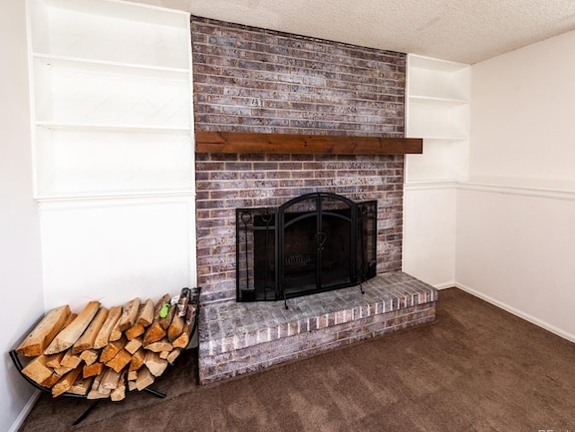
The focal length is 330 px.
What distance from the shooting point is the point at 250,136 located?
7.69 ft

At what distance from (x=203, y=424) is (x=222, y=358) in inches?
16.1

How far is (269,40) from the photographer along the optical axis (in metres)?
2.53

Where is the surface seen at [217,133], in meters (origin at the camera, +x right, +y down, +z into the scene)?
(-0.48, -0.57, 2.24)

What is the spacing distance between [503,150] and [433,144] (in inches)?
25.4

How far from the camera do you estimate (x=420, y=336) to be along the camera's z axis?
8.63ft

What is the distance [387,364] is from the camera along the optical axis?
2.27 m

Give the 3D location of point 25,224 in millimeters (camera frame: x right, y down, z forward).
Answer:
(-1519, 51, 1873)

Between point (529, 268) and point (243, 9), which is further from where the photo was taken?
point (529, 268)

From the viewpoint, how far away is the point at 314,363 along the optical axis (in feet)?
7.52

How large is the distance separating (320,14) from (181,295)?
85.9 inches

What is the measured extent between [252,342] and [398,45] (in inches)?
106

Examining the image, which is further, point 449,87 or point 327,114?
point 449,87

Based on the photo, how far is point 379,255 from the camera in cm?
316

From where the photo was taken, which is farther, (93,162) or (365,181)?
(365,181)

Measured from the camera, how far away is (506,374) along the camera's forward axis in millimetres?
2153

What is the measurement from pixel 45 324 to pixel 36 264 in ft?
1.28

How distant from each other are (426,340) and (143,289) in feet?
7.17

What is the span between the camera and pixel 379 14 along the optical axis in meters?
2.27

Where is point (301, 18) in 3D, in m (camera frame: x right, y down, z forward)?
(0.10, -1.41, 2.32)

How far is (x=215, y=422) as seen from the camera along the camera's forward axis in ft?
5.81

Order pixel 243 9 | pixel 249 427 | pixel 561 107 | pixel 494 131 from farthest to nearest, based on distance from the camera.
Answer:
pixel 494 131 → pixel 561 107 → pixel 243 9 → pixel 249 427

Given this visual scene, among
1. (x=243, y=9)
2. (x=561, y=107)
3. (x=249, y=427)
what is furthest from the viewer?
(x=561, y=107)
